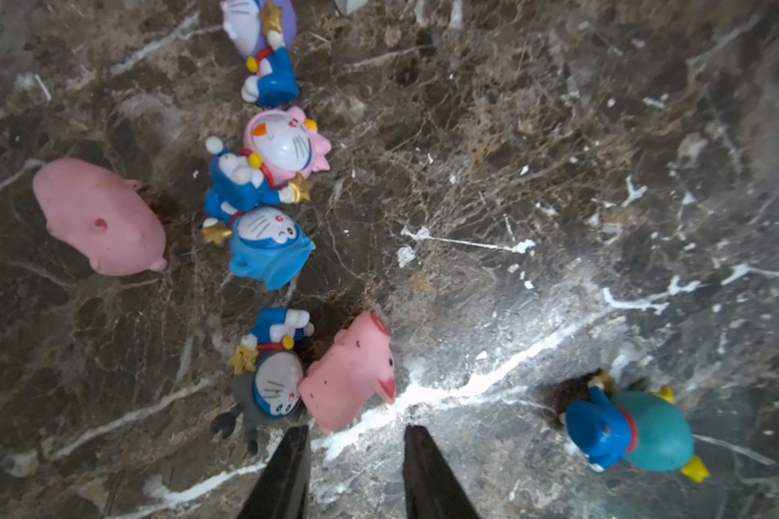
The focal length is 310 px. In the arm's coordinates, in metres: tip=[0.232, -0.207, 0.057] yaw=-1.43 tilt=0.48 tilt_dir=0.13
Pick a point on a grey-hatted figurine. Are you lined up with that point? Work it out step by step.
Grey-hatted figurine: at (274, 383)
Going straight down, the gripper lands at: (356, 409)
Offset right in the picture ≈ -0.031 m
Offset up in the picture ≈ 0.009 m
Picture right, in the arm's axes = (cos(yaw), sin(yaw)) = (cos(-1.43), sin(-1.43)) = (0.140, -0.990)
Picture up, in the arm's axes = (-sin(yaw), cos(yaw)) = (0.990, 0.140)
Move = offset right × picture right + offset up × picture up = -0.031 × (0.140, -0.990) + 0.009 × (0.990, 0.140) = (0.005, 0.032) m
New position = tip + move = (0.232, -0.207) + (0.005, 0.032) = (0.237, -0.175) m
Distance to move = √(0.005² + 0.032²) = 0.032 m
Lined up (within 0.02 m)? 0.032 ≥ 0.02, so no
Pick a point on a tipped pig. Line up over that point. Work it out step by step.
Tipped pig: at (353, 368)
Going straight down, the gripper lands at: (356, 409)
Offset right in the picture ≈ -0.001 m
Offset up in the picture ≈ 0.015 m
Picture right, in the arm's axes = (cos(yaw), sin(yaw)) = (cos(-1.43), sin(-1.43)) = (0.140, -0.990)
Picture up, in the arm's axes = (-sin(yaw), cos(yaw)) = (0.990, 0.140)
Move = offset right × picture right + offset up × picture up = -0.001 × (0.140, -0.990) + 0.015 × (0.990, 0.140) = (0.015, 0.003) m
New position = tip + move = (0.232, -0.207) + (0.015, 0.003) = (0.247, -0.204) m
Distance to move = √(0.015² + 0.003²) = 0.015 m
Lined up already (within 0.02 m)? 0.015 < 0.02, so yes
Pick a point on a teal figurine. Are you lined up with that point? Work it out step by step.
Teal figurine: at (630, 432)
Going straight down, the gripper lands at: (356, 409)
Offset right in the picture ≈ 0.113 m
Offset up in the picture ≈ -0.013 m
Picture right, in the arm's axes = (cos(yaw), sin(yaw)) = (cos(-1.43), sin(-1.43)) = (0.140, -0.990)
Picture up, in the arm's axes = (-sin(yaw), cos(yaw)) = (0.990, 0.140)
Move = offset right × picture right + offset up × picture up = 0.113 × (0.140, -0.990) + (-0.013) × (0.990, 0.140) = (0.003, -0.114) m
New position = tip + move = (0.232, -0.207) + (0.003, -0.114) = (0.235, -0.321) m
Distance to move = √(0.003² + (-0.114)²) = 0.114 m
Lined up (within 0.02 m)? 0.114 ≥ 0.02, so no
